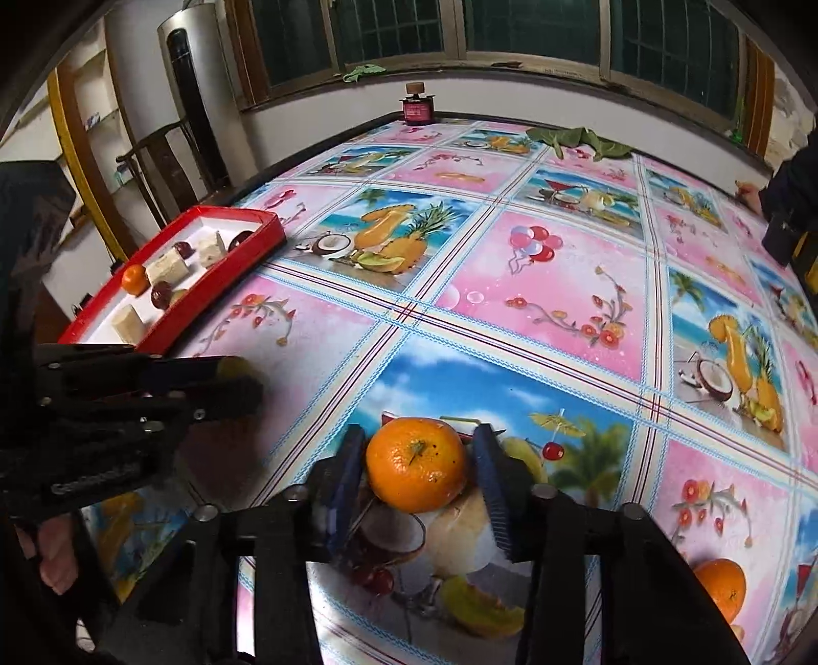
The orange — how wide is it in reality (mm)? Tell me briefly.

Around 35 millimeters, I'd say.

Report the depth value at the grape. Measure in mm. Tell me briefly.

Its depth is about 143 millimeters.

